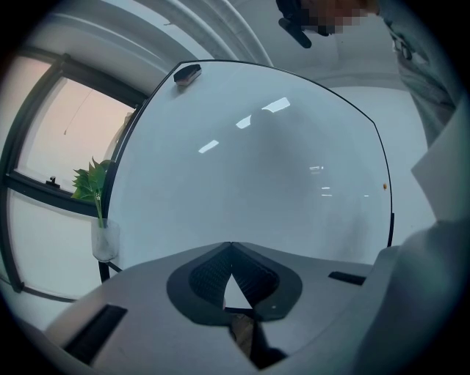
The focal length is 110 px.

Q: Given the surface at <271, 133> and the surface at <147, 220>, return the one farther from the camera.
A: surface at <271, 133>
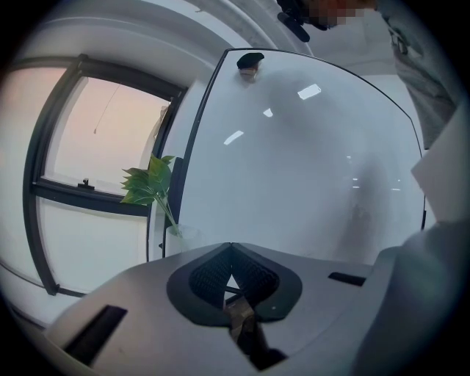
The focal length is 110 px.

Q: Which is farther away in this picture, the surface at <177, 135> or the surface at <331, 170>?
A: surface at <177, 135>
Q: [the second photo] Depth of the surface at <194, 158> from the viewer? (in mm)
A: 271
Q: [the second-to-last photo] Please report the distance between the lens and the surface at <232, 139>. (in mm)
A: 255
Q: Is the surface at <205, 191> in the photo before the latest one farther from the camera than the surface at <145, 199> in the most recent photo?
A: no
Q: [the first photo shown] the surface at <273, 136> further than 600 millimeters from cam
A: no
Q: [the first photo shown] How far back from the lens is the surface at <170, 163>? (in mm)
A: 240
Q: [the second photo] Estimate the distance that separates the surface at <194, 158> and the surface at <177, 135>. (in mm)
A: 248
